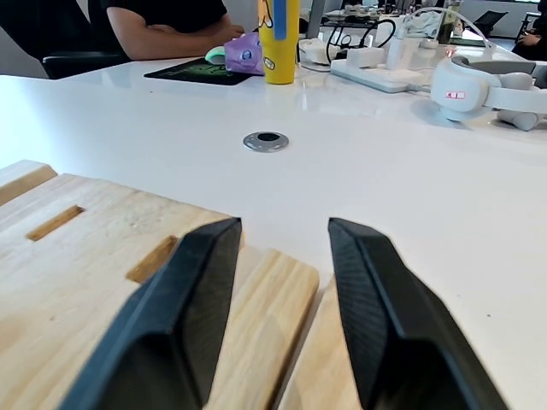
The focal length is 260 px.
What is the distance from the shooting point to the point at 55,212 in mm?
187

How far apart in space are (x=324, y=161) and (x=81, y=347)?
0.256m

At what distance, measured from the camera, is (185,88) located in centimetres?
53.3

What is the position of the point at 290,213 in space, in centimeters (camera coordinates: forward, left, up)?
(22.1, -1.1, 0.4)

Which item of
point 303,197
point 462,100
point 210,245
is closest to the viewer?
point 210,245

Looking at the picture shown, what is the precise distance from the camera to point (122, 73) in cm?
65.5

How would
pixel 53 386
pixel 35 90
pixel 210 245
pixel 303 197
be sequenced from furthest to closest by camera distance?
pixel 35 90 → pixel 303 197 → pixel 53 386 → pixel 210 245

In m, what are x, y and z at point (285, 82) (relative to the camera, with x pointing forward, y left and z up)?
(0.572, -0.018, 0.297)

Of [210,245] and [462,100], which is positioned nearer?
[210,245]

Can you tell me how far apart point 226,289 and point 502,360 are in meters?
0.145

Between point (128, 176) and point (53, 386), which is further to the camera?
point (128, 176)

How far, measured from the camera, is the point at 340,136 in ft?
1.134

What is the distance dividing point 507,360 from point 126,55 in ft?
3.449

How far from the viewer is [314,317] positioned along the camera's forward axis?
0.130 metres

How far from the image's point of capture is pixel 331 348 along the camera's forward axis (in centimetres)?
11.5

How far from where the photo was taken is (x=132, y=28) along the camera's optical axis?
29.28 inches

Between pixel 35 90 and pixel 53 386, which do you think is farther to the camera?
pixel 35 90

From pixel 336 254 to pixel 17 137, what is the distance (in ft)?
1.495

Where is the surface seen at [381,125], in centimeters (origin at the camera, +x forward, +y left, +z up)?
(37.6, -15.0, 13.3)

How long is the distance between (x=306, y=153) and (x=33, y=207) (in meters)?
0.254

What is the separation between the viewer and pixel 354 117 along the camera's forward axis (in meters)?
0.404

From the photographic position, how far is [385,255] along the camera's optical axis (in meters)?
0.069
